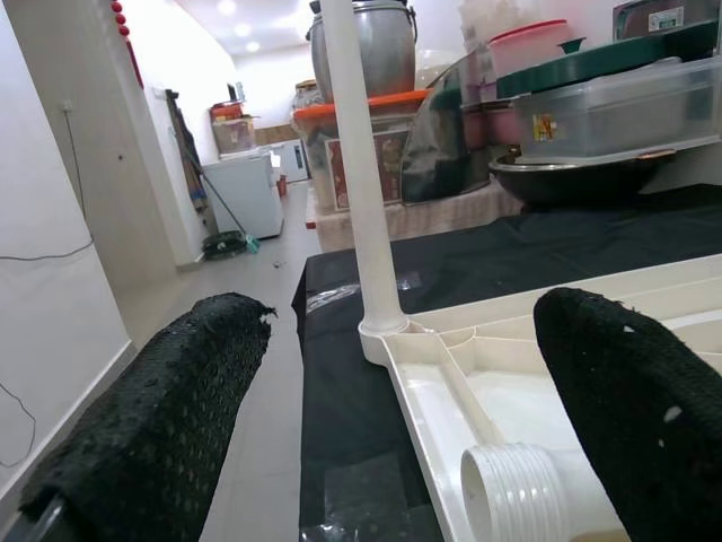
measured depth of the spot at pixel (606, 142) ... 80.2 centimeters
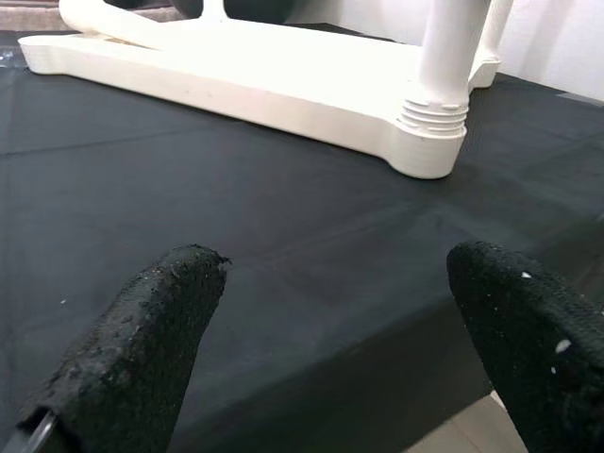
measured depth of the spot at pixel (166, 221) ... 22.9 centimeters
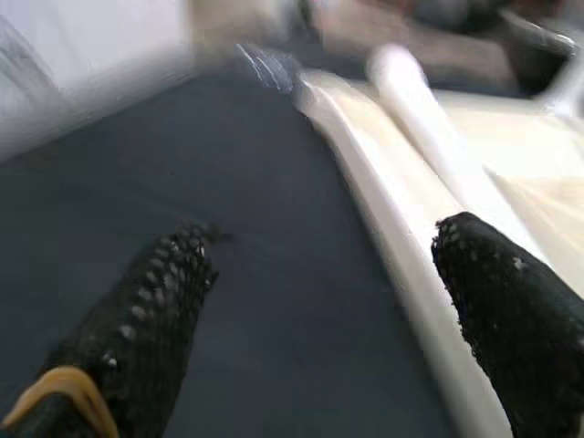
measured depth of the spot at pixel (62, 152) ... 29.3 centimeters
